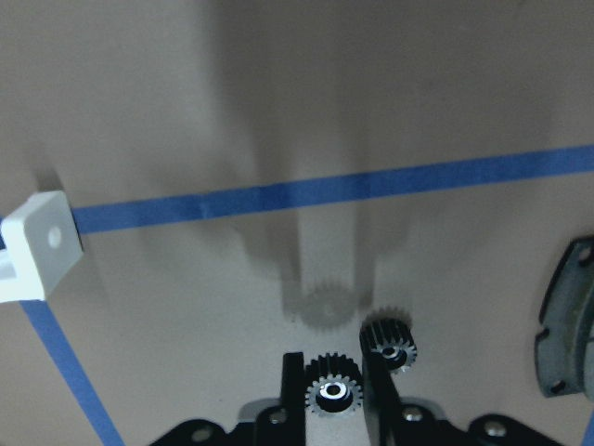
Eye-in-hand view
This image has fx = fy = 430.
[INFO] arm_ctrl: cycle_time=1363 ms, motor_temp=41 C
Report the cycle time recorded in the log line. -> The cycle time recorded is 1363 ms.
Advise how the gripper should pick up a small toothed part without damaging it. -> Close the fingers gently and evenly around its sides so the teeth aren't chipped.
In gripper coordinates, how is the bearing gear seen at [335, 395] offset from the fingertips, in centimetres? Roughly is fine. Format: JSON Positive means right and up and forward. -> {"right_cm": 0, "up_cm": -1, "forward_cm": 0}
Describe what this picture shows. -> A robot gripper is over a pale surface marked with blue tape, with small dark gears near its fingers, a white part on the left and a dark curved part on the right.
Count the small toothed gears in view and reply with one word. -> Two
